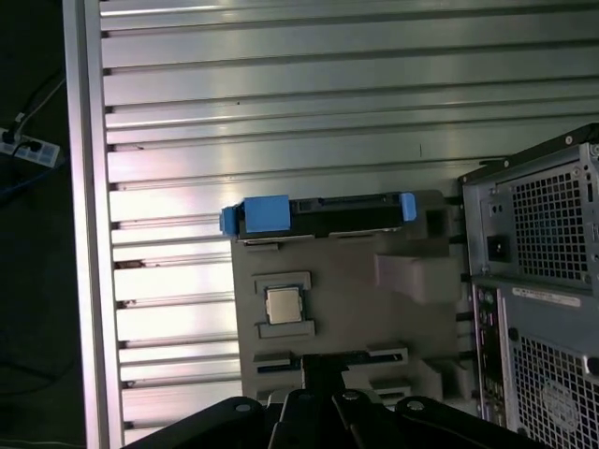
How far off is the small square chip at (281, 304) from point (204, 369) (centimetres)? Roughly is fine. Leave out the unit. 11
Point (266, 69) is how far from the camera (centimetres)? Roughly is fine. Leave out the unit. 39
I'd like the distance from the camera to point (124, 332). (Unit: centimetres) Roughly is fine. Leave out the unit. 37
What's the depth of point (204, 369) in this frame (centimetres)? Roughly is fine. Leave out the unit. 37
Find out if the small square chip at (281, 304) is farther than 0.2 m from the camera Yes
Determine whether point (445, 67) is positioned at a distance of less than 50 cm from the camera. Yes
